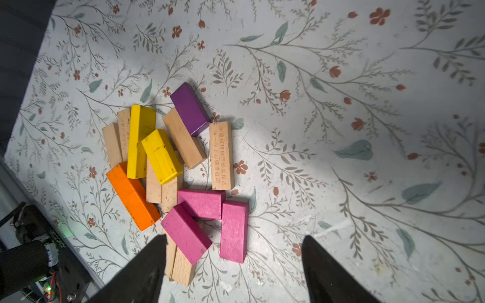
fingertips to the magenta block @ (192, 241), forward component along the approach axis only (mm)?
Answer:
67mm.
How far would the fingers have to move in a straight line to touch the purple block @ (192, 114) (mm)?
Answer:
159mm.
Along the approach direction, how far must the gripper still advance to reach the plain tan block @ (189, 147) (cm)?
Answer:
13.0cm.
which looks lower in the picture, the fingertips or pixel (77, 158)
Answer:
The fingertips.
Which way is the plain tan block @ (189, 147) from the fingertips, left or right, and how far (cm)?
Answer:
5.9cm to the left.
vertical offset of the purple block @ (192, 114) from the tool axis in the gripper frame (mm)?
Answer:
28mm up.
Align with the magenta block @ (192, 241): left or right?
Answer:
Left.
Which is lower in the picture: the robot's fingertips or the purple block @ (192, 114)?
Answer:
The robot's fingertips.
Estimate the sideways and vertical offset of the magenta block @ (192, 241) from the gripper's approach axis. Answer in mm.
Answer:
49mm to the left, then 87mm down.
